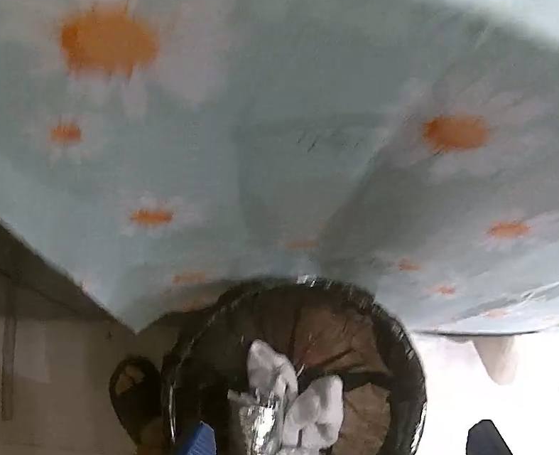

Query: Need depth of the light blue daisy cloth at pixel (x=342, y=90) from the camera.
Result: 11.8 cm.
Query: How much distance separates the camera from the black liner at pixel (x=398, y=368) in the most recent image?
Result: 40.5 cm.
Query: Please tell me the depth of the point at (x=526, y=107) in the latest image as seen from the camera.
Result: The point at (x=526, y=107) in the latest image sits about 11.0 cm away.
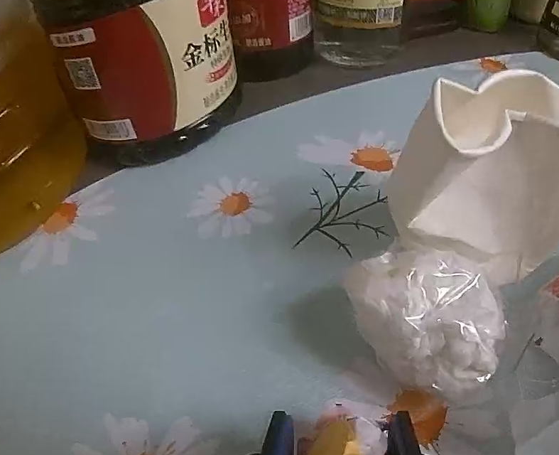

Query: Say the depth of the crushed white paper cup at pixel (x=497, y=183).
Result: Roughly 14.3 cm from the viewpoint.
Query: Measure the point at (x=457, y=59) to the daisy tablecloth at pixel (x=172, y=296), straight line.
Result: The distance is about 25.8 cm.
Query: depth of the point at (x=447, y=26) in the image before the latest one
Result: Its depth is about 8.8 cm.
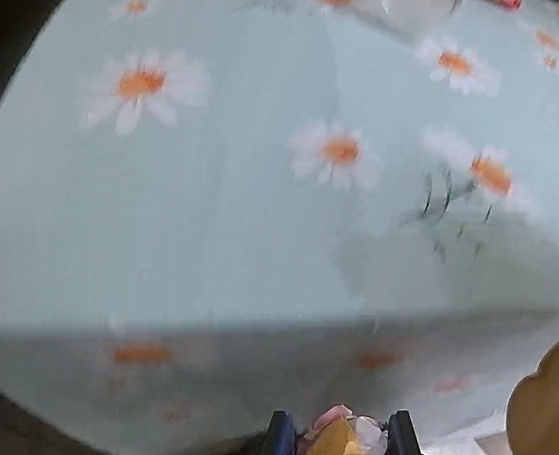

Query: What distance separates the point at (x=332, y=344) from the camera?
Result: It's roughly 16.4 cm from the lens.
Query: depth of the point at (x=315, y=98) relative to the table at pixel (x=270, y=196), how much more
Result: Around 3.9 cm deeper.
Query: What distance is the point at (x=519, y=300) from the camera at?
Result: It's 15.6 cm away.
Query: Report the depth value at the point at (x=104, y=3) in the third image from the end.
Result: The point at (x=104, y=3) in the third image from the end sits about 8.5 cm away.
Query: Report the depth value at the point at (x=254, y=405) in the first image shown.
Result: That's 41.5 cm.
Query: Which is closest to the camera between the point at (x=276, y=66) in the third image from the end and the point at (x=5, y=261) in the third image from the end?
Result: Closer: the point at (x=276, y=66) in the third image from the end
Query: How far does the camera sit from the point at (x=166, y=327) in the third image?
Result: Maybe 13.7 cm.
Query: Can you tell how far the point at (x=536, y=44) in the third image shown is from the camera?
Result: I'd say 30.9 cm.
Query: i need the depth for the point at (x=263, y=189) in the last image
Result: Depth: 17.1 cm.
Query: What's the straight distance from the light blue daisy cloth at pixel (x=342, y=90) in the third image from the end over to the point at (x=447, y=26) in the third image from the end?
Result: Somewhere around 3.7 cm.
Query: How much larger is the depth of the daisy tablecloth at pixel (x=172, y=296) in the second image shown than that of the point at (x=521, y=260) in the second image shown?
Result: Just about 3.3 cm.
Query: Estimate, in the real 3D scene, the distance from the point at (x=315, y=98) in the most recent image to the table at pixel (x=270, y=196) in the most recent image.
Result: It's about 6.7 cm.
